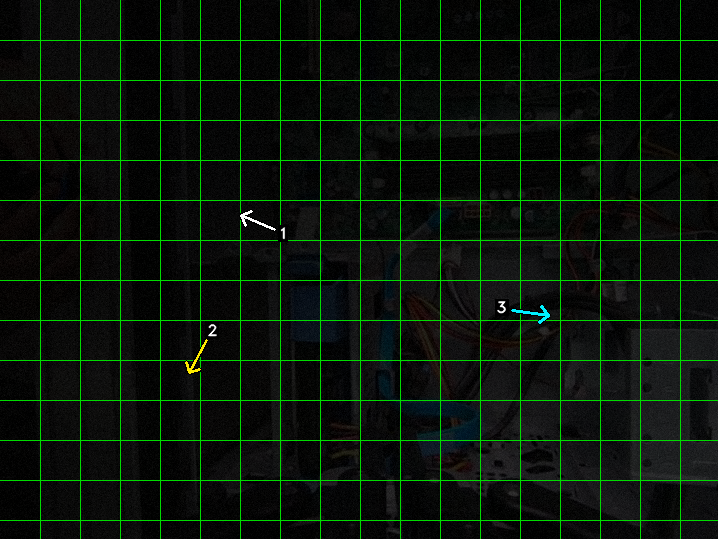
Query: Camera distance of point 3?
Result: 0.305 m
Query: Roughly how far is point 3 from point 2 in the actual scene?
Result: 0.232 m
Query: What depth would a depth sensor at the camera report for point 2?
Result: 0.212 m
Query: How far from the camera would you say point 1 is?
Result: 0.318 m
